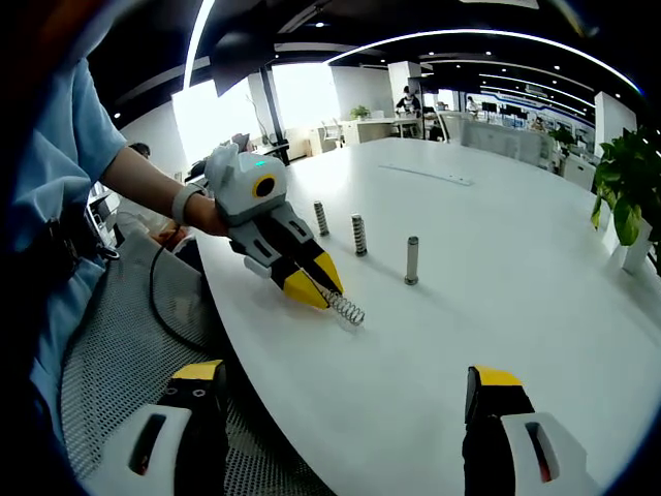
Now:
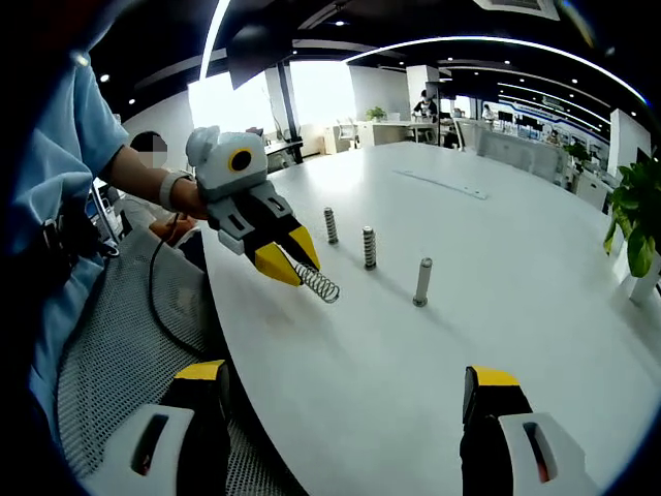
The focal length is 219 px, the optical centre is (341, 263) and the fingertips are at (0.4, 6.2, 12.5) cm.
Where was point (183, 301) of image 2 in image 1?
[184, 301]
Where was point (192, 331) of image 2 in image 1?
[193, 328]
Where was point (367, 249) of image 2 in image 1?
[356, 236]
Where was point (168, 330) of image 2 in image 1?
[170, 327]
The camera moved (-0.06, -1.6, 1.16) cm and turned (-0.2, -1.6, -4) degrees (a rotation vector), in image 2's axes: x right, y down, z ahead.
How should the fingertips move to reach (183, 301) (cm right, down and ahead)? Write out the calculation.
In image 1: (184, 301)
Lens distortion: too large to triangulate
Estimated depth ≈ 24.6 cm
Right of the camera ≈ -22.3 cm
Down from the camera ≈ 5.2 cm
From the fingertips = (right, down, depth) - fingertips = (-22.3, 5.2, 24.6) - (0.4, 6.2, 12.5) = (-22.7, -1.0, 12.1) cm
Between the fingers? no
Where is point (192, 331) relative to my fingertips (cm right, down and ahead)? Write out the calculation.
In image 1: (193, 328)
Lens distortion: too large to triangulate
Estimated depth ≈ 22.0 cm
Right of the camera ≈ -18.8 cm
Down from the camera ≈ 8.5 cm
From the fingertips = (right, down, depth) - fingertips = (-18.8, 8.5, 22.0) - (0.4, 6.2, 12.5) = (-19.2, 2.3, 9.5) cm
Between the fingers? no
